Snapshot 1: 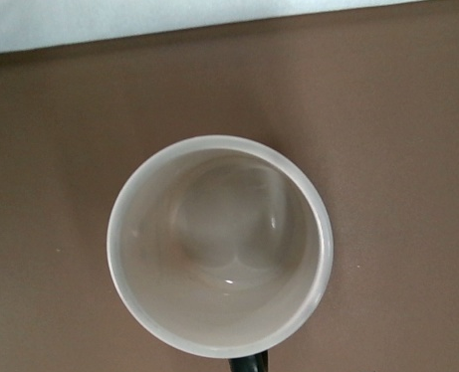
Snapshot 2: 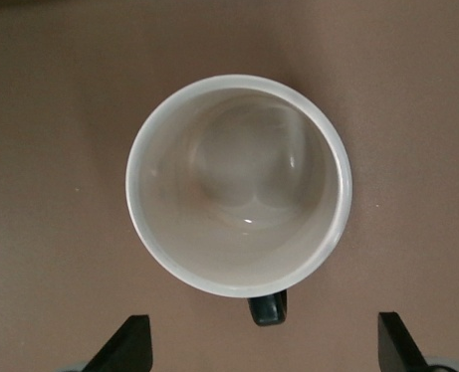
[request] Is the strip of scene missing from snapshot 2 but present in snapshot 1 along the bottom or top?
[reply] top
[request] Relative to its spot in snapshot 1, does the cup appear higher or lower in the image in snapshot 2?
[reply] higher
